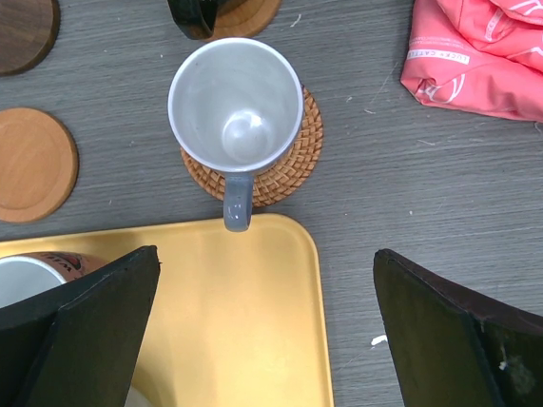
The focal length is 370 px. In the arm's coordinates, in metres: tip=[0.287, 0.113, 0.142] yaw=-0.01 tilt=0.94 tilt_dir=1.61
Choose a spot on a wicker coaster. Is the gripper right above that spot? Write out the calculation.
Wicker coaster: pixel (276, 184)
Going straight down, the gripper lands at: (278, 247)
Gap right in the image ≈ -0.001 m
Gap up in the image ≈ 0.047 m
Image right, in the arm's axes = (cos(yaw), sin(yaw)) = (cos(-0.01), sin(-0.01)) = (1.000, -0.010)
Image up, in the arm's axes = (-sin(yaw), cos(yaw)) = (0.010, 1.000)
Move = gap right × image right + gap up × image up = -0.001 × (1.000, -0.010) + 0.047 × (0.010, 1.000) = (-0.001, 0.047) m
New position = tip + move = (0.287, 0.113) + (-0.001, 0.047) = (0.286, 0.160) m
Length of the move = √((-0.001)² + 0.047²) = 0.047 m
Lined up (within 0.02 m)? 0.047 ≥ 0.02, so no
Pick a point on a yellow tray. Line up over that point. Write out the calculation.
Yellow tray: pixel (233, 361)
Going straight down, the gripper lands at: (278, 247)
Gap right in the image ≈ -0.033 m
Gap up in the image ≈ -0.084 m
Image right, in the arm's axes = (cos(yaw), sin(yaw)) = (cos(-0.01), sin(-0.01)) = (1.000, -0.010)
Image up, in the arm's axes = (-sin(yaw), cos(yaw)) = (0.010, 1.000)
Move = gap right × image right + gap up × image up = -0.033 × (1.000, -0.010) + (-0.084) × (0.010, 1.000) = (-0.034, -0.084) m
New position = tip + move = (0.287, 0.113) + (-0.034, -0.084) = (0.253, 0.029) m
Length of the move = √((-0.034)² + (-0.084)²) = 0.091 m
Lined up before the move (within 0.02 m)? 0.091 ≥ 0.02, so no
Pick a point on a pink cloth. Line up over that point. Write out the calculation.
Pink cloth: pixel (482, 57)
Going straight down, the gripper lands at: (278, 247)
Gap right in the image ≈ 0.135 m
Gap up in the image ≈ 0.125 m
Image right, in the arm's axes = (cos(yaw), sin(yaw)) = (cos(-0.01), sin(-0.01)) = (1.000, -0.010)
Image up, in the arm's axes = (-sin(yaw), cos(yaw)) = (0.010, 1.000)
Move = gap right × image right + gap up × image up = 0.135 × (1.000, -0.010) + 0.125 × (0.010, 1.000) = (0.136, 0.124) m
New position = tip + move = (0.287, 0.113) + (0.136, 0.124) = (0.423, 0.237) m
Length of the move = √(0.136² + 0.124²) = 0.184 m
Lined up before the move (within 0.02 m)? 0.184 ≥ 0.02, so no
